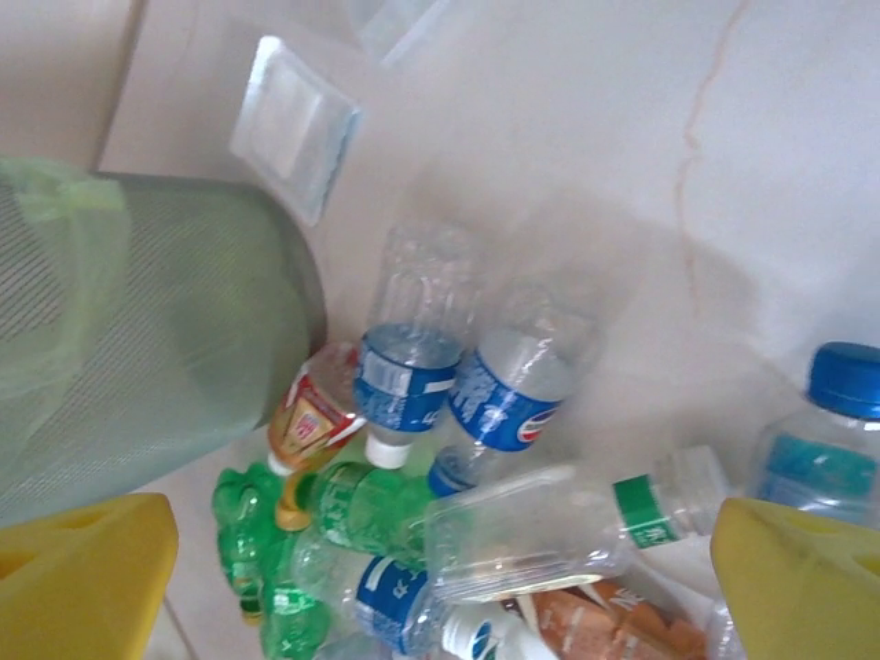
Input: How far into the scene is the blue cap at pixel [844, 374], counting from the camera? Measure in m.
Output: 0.200 m
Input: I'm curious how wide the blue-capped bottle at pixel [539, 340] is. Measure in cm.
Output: 5.4 cm
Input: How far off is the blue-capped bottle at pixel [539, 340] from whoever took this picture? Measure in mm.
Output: 286 mm
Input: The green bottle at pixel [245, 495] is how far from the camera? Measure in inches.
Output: 18.7 in
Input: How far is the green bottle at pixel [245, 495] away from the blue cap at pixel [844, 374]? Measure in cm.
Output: 44.3 cm
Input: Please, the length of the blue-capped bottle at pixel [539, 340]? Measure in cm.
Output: 15.1 cm
